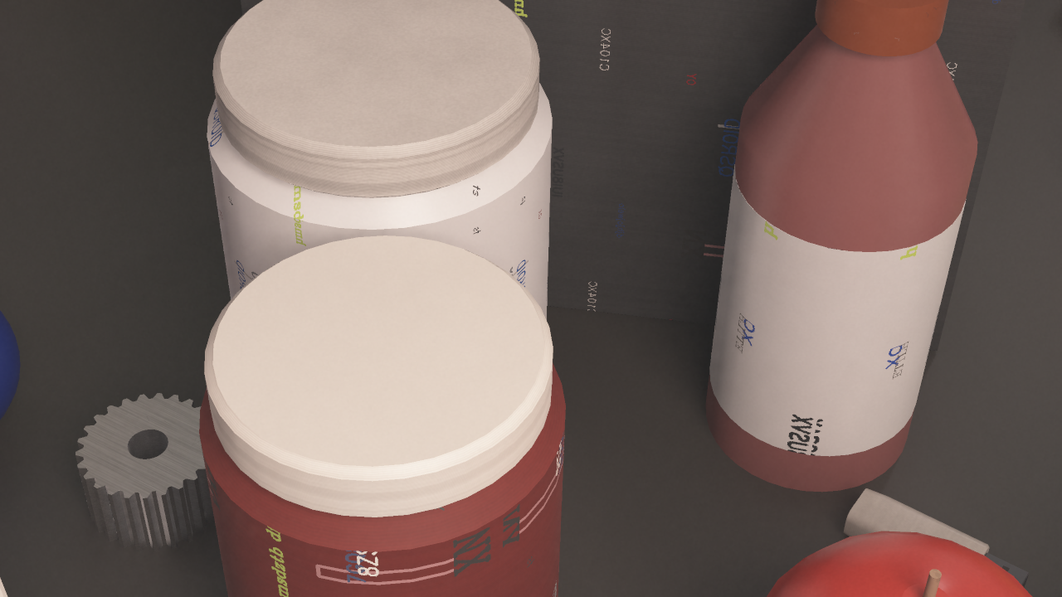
Relative to the camera, the bottle located at (839,246) sits at a depth of 41 cm.
From where the picture was taken, the gear located at (146,473) is about 44 cm away.
Looking at the jar located at (384,427) and pixel (728,60), the one further back is pixel (728,60).
The straight-line distance between the jar located at (384,427) and the gear located at (146,473) is 13 cm.
The camera is separated from pixel (137,304) by 52 cm.
